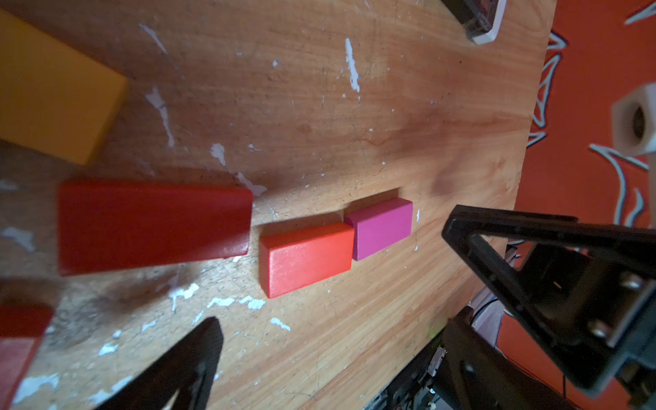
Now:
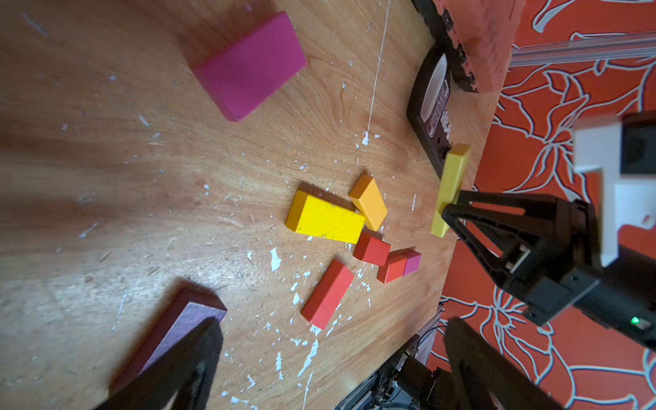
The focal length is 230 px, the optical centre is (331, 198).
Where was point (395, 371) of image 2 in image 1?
[425, 378]
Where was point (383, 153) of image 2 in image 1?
out of view
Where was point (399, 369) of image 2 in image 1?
[432, 373]
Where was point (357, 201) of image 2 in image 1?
out of view
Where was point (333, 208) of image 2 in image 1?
out of view
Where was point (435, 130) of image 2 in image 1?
out of view
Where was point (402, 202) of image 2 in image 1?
[292, 63]
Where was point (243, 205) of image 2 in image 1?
out of view
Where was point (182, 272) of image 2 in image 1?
out of view
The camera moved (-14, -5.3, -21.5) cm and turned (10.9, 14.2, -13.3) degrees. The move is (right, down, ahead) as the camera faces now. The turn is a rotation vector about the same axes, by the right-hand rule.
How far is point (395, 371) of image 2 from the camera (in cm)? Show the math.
Match in image 1: (425, 378)
Lens distortion: small, but non-square pixels can throw off triangulation
Estimated depth ≈ 48.2 cm
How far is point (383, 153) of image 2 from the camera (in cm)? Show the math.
Match in image 1: out of view, so can't triangulate
Estimated depth ≈ 26.7 cm
